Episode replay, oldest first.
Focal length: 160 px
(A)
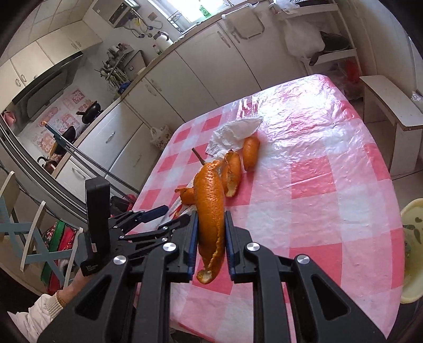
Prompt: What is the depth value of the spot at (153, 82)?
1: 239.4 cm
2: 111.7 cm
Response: 2: 111.7 cm

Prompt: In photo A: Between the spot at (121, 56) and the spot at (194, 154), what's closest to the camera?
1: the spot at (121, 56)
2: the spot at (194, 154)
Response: 2: the spot at (194, 154)

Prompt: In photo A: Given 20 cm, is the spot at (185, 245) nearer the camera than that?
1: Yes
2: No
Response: 1: Yes

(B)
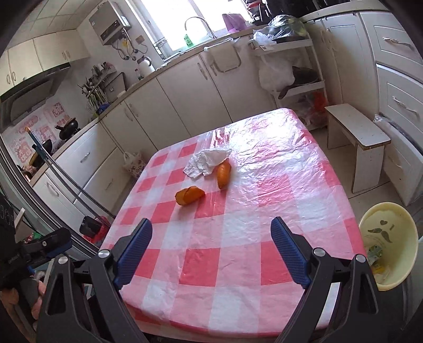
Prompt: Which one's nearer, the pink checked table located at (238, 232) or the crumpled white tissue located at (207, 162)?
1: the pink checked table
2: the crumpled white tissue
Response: 1: the pink checked table

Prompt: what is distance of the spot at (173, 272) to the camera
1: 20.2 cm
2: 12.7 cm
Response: 1: 20.2 cm

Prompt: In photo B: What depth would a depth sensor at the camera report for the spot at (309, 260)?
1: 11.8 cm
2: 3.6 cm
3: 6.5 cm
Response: 3: 6.5 cm

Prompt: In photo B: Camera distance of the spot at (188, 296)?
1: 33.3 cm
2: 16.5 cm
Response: 2: 16.5 cm

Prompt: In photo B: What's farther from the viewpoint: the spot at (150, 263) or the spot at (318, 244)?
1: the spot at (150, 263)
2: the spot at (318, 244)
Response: 1: the spot at (150, 263)

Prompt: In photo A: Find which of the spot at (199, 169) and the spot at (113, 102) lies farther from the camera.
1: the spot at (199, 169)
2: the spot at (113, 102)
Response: 2: the spot at (113, 102)

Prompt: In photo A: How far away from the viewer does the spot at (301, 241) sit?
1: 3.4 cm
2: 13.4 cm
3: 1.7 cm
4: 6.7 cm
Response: 2: 13.4 cm

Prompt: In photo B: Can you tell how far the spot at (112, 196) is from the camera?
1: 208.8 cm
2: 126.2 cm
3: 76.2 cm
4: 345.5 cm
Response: 2: 126.2 cm

